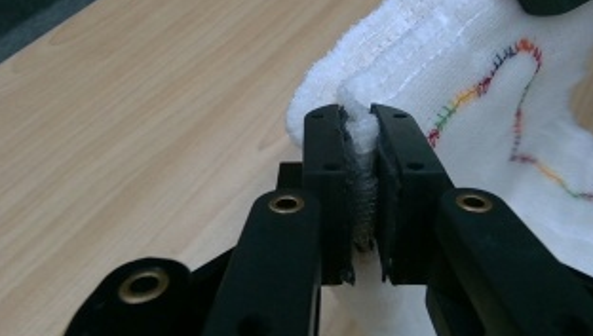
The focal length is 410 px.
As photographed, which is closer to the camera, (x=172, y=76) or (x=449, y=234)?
(x=449, y=234)

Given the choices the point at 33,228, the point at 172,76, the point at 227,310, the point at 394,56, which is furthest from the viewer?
the point at 172,76

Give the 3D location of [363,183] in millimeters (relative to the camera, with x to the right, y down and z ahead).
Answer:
(15, 3, 93)

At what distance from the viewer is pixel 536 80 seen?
0.133 metres

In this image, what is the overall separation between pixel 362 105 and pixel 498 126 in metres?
0.060

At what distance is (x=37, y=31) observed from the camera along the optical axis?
139.5 cm

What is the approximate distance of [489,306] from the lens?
54mm

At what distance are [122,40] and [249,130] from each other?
119 mm

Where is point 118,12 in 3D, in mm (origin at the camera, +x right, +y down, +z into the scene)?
(-121, -107, 287)

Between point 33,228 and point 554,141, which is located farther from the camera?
point 33,228

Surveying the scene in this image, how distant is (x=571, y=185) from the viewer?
0.542 feet

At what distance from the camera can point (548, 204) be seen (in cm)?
16.3

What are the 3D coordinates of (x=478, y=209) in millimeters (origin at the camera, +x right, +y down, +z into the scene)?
(31, 7, 69)

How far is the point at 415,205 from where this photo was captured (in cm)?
7.7

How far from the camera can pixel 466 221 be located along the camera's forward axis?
6.6 centimetres

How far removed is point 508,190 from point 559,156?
0.032 meters

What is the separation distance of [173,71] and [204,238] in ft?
0.367

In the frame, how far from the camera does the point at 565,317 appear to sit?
1.90 inches

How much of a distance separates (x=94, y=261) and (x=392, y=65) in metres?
0.159

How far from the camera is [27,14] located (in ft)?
4.766

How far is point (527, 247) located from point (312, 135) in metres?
0.048

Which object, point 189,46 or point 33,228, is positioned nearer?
point 33,228

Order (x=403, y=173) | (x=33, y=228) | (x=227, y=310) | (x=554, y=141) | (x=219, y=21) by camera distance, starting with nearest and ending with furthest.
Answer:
(x=227, y=310), (x=403, y=173), (x=554, y=141), (x=33, y=228), (x=219, y=21)
